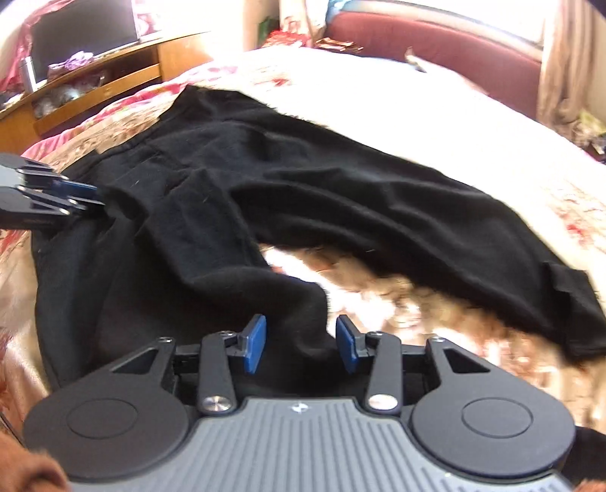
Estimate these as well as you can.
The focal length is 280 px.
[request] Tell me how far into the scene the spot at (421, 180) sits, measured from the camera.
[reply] Approx. 11.5in.
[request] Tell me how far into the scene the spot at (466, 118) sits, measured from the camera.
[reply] Approx. 19.8in.
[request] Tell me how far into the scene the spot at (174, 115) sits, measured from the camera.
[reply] Approx. 14.7in.
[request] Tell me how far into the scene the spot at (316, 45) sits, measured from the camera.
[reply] Approx. 58.3in.
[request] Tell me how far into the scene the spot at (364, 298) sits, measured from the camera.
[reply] Approx. 8.3in.
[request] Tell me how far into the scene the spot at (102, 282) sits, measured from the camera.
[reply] Approx. 7.1in.
